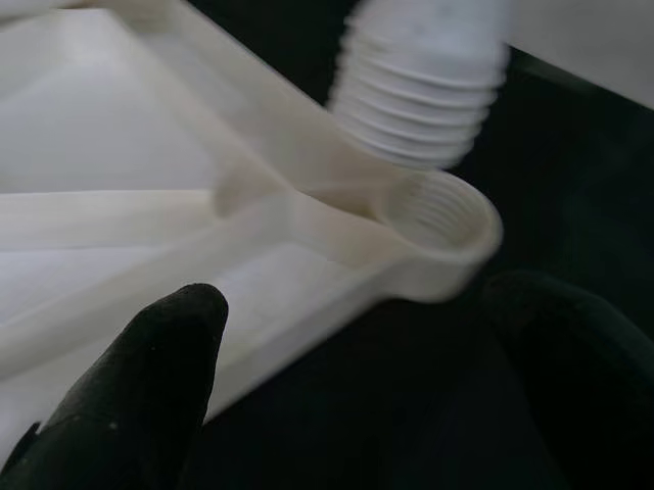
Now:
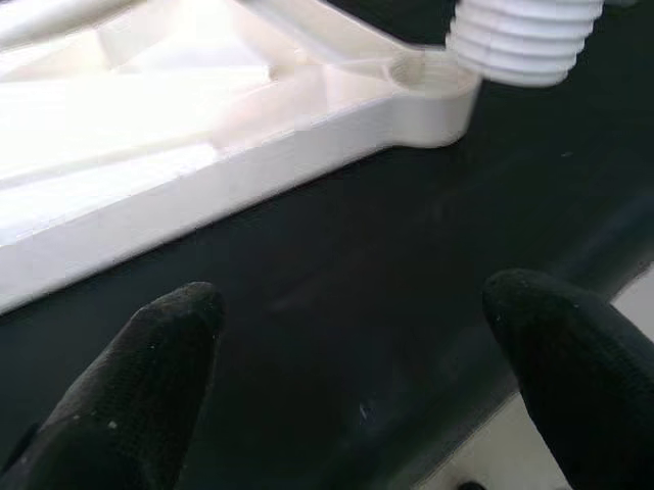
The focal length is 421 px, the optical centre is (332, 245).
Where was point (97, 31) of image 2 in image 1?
out of view
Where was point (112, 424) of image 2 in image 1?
on the gripper
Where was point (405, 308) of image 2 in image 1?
out of view
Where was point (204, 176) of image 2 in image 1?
hidden
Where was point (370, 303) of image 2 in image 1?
out of view
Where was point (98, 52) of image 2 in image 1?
out of view
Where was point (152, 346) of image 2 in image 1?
on the gripper
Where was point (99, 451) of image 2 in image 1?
on the gripper
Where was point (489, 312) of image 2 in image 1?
on the gripper
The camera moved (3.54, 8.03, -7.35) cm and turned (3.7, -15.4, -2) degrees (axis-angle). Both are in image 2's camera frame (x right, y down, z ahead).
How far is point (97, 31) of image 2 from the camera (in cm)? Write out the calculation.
Same point in image 1: out of view, so can't triangulate
Estimated depth ~ 30.6 cm
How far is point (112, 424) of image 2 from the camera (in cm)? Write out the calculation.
Same point in image 1: it moves with the camera, so can't triangulate
Estimated depth ~ 5.7 cm
